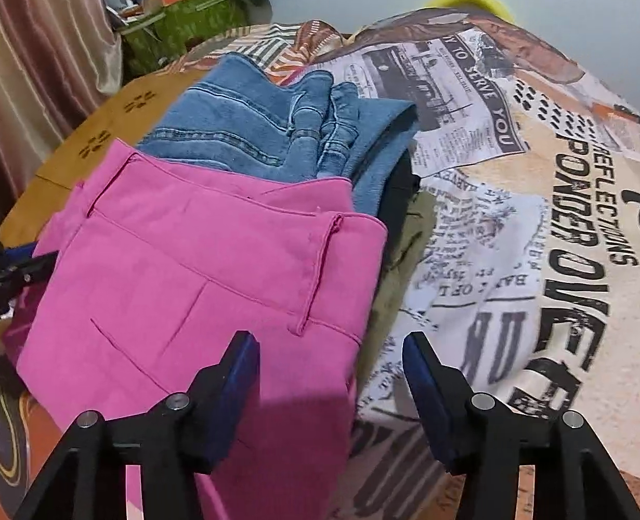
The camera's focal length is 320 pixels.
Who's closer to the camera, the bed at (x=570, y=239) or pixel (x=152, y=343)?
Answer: It's pixel (x=152, y=343).
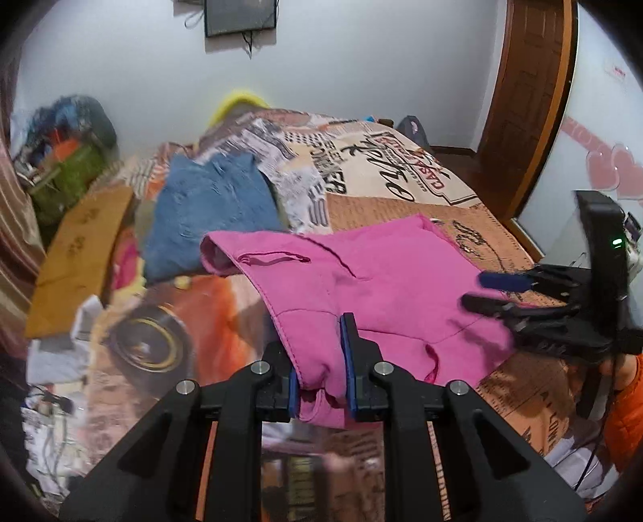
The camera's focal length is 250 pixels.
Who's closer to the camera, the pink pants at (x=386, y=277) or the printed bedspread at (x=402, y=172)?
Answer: It's the pink pants.
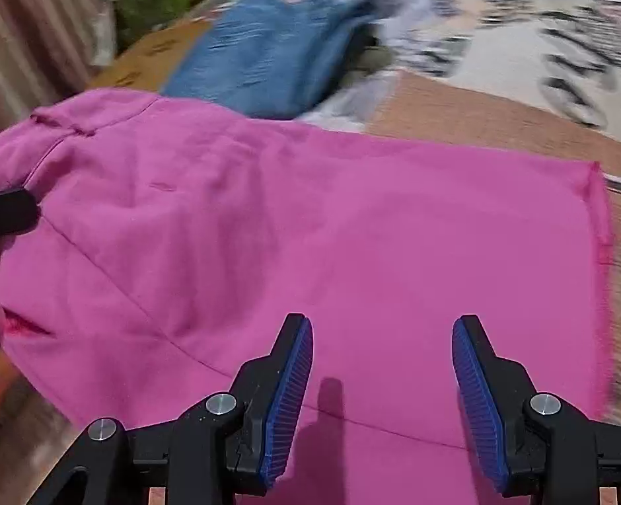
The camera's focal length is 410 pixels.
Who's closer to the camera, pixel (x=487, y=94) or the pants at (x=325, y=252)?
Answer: It's the pants at (x=325, y=252).
